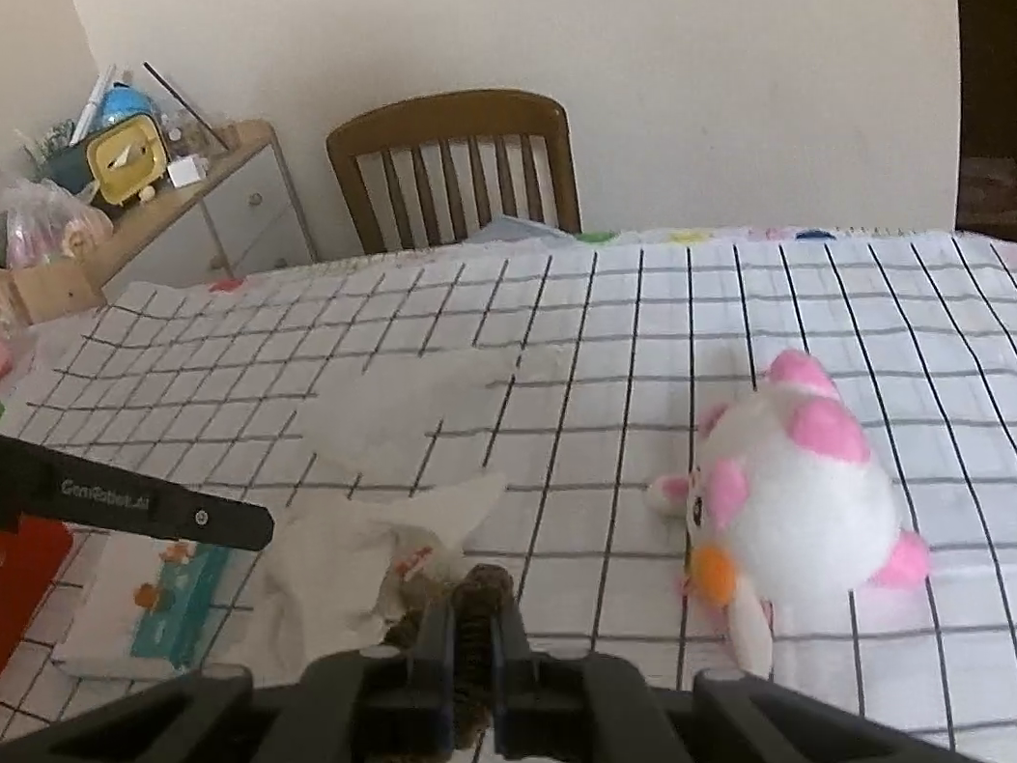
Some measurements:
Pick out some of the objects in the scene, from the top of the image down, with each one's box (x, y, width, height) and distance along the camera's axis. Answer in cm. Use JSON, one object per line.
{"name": "wooden chair", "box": [327, 90, 253, 164], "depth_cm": 121.1}
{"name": "white drawer cabinet", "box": [205, 149, 92, 124], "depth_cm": 115.5}
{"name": "white cloth", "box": [298, 348, 262, 131], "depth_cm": 46.7}
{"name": "white pink plush toy", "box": [648, 350, 281, 326], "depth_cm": 24.0}
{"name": "white cloth", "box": [211, 473, 295, 212], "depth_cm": 36.4}

